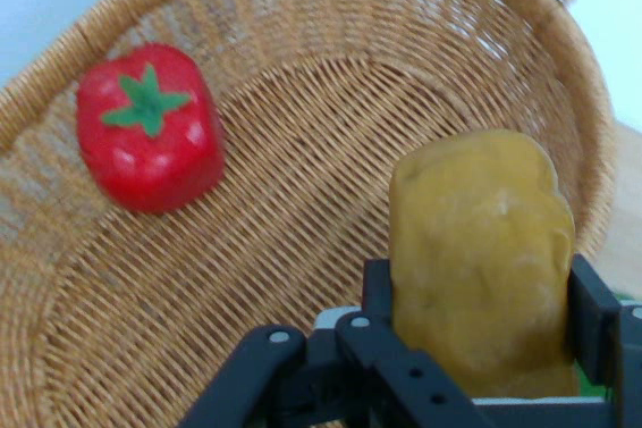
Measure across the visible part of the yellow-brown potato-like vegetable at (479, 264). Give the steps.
Physical size ≈ 4.4 cm
Edge pixels: (390, 267), (571, 262)
Size in pixels = √((571 - 390)² + (267 - 262)²) = 181 px
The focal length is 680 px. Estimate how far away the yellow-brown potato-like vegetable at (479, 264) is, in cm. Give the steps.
Depth = focal length × physical size / size in pixels = 680 × 4.4 / 181 = 16.5 cm
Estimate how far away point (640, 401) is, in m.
0.11
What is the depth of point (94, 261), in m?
0.37
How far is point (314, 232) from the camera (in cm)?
36.7
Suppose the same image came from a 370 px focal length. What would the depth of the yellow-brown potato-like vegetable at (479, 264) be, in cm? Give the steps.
Depth = focal length × physical size / size in pixels = 370 × 4.4 / 181 = 9.0 cm
